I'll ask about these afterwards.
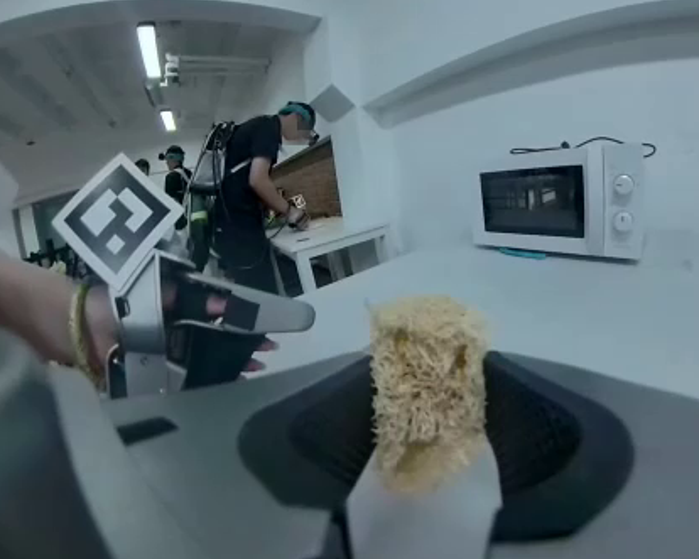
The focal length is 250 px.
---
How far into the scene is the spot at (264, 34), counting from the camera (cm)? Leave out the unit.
244.6

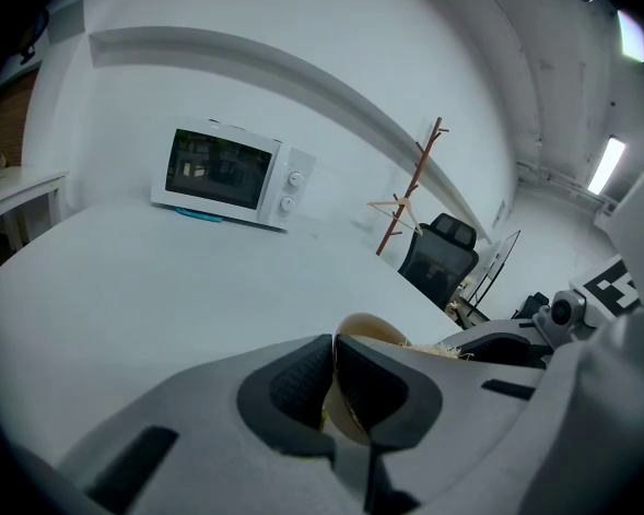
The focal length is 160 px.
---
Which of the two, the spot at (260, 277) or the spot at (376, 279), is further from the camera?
spot at (376, 279)

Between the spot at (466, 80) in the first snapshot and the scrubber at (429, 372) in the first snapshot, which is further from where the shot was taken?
spot at (466, 80) in the first snapshot

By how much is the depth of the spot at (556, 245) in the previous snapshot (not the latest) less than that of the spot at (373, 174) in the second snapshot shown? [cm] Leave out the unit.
60.1

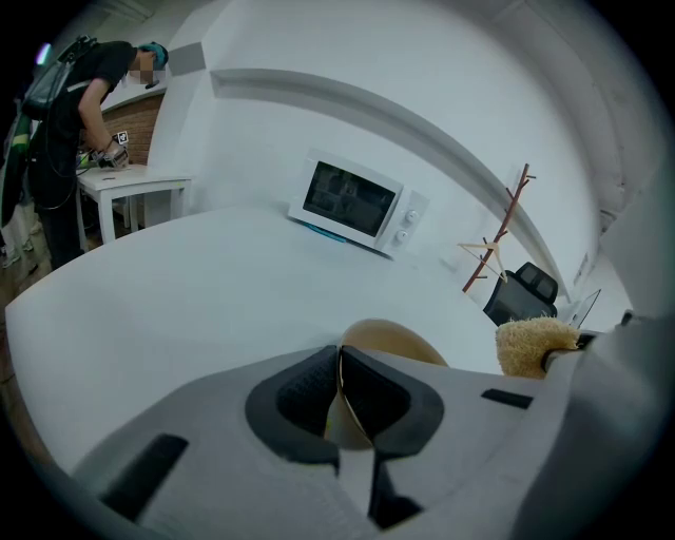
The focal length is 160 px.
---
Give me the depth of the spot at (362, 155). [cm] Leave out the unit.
80.2

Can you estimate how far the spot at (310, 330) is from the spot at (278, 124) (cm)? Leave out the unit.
110.4

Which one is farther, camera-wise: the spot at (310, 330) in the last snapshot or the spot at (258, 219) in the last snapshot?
spot at (258, 219) in the last snapshot

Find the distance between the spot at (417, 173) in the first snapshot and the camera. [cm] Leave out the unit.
130.0

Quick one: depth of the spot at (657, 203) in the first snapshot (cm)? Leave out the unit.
40.8

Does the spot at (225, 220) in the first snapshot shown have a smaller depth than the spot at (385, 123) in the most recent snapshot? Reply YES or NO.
NO.

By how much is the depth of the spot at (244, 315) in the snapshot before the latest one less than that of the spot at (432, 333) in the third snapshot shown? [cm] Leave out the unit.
4.7

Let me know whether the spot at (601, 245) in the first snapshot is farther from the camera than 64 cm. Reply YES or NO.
NO.

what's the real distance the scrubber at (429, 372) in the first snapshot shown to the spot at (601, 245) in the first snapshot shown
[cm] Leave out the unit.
53.6

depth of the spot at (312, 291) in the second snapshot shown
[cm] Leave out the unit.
31.1

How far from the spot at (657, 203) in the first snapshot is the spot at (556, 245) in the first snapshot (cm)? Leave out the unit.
54.1

